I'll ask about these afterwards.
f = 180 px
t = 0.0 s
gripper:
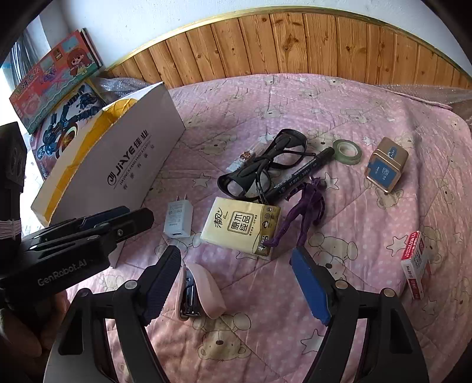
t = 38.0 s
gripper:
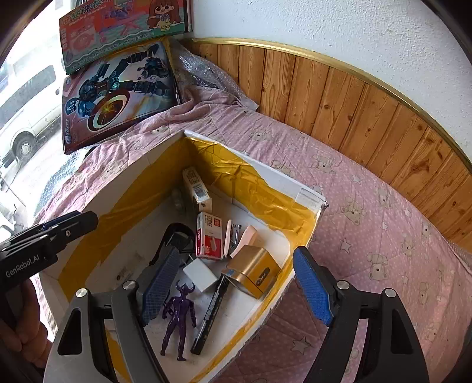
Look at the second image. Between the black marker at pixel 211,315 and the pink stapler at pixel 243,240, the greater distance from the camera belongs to the pink stapler.
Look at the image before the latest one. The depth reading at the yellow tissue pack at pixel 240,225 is 18.0 cm.
